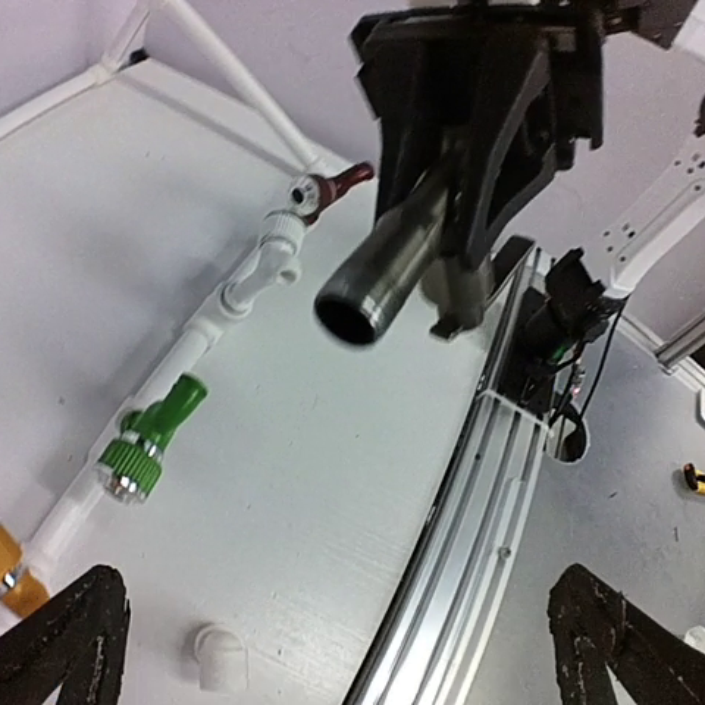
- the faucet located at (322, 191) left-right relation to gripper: left
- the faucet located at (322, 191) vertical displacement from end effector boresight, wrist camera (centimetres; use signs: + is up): 2
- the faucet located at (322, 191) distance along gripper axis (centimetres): 40
